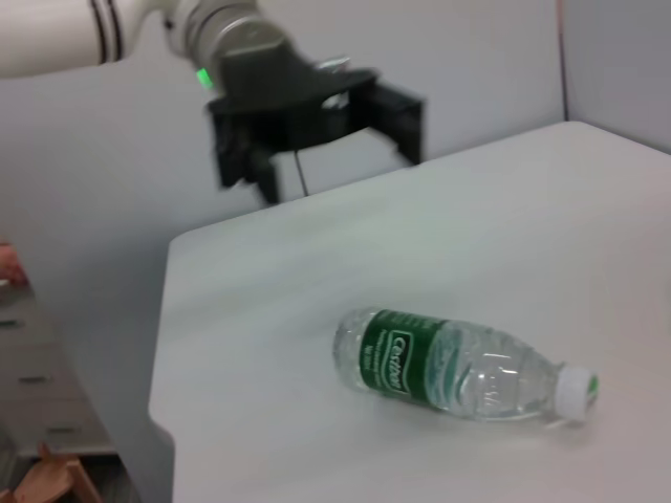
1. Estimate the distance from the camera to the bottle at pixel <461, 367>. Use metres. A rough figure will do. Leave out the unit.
0.40
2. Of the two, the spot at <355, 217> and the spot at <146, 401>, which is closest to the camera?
spot at <355, 217>
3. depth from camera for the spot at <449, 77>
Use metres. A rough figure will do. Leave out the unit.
0.89
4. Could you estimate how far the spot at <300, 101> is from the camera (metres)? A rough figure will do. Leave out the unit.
0.39
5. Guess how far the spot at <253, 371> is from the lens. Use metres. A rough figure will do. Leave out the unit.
0.54
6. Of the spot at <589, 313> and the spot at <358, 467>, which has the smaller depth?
spot at <358, 467>
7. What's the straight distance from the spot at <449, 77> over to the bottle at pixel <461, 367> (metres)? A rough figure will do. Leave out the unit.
0.59
